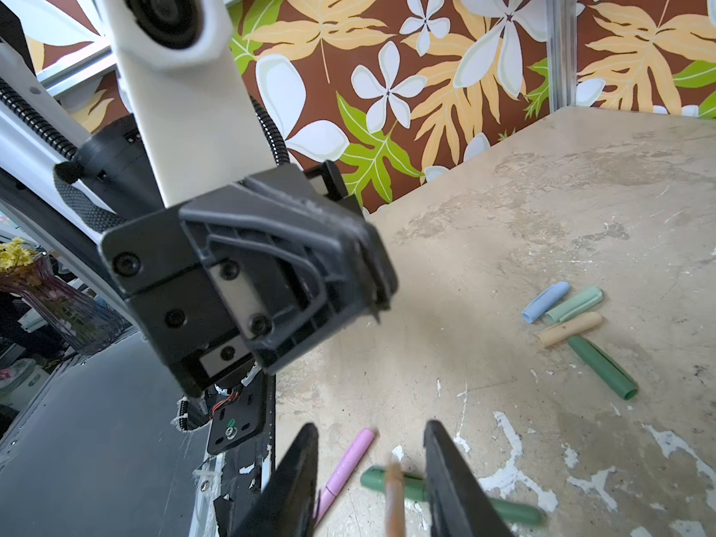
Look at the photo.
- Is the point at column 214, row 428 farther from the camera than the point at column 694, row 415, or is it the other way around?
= point at column 214, row 428
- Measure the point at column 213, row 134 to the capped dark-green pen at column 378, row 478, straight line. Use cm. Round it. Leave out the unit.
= 27
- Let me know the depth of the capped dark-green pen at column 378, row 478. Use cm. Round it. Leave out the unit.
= 26
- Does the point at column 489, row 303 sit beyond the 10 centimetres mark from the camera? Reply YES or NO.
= YES
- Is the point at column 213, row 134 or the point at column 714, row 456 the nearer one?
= point at column 213, row 134
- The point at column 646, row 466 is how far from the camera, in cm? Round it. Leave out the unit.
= 20
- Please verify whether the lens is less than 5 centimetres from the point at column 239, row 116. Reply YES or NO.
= NO
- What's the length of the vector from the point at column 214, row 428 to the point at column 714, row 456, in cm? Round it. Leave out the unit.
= 46
